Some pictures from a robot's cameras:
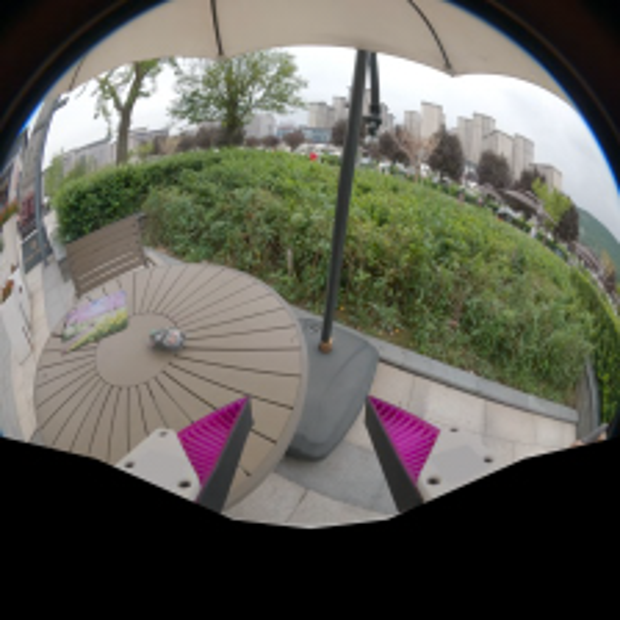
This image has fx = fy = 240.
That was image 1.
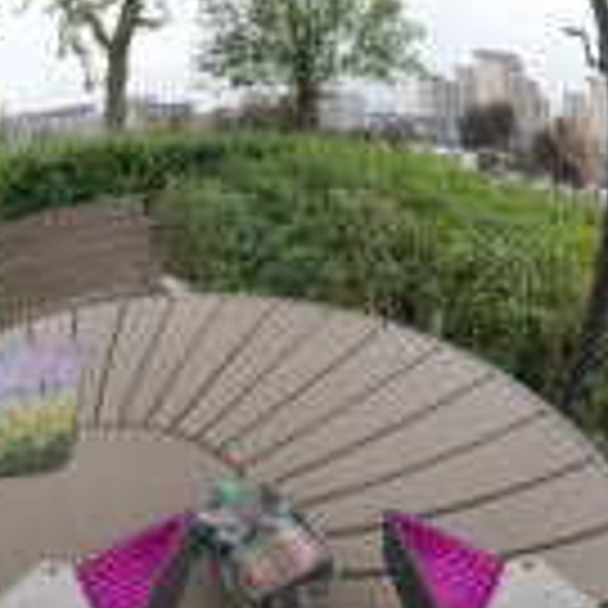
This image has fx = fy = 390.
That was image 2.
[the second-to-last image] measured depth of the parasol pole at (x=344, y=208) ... 0.90 metres
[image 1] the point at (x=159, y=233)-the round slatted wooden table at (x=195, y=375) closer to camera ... the round slatted wooden table at (x=195, y=375)
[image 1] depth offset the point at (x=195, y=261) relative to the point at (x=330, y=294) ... 1.22 metres
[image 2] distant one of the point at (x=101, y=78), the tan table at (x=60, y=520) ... the point at (x=101, y=78)
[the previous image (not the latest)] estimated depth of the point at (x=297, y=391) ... 0.45 metres
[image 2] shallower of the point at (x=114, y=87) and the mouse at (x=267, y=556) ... the mouse at (x=267, y=556)
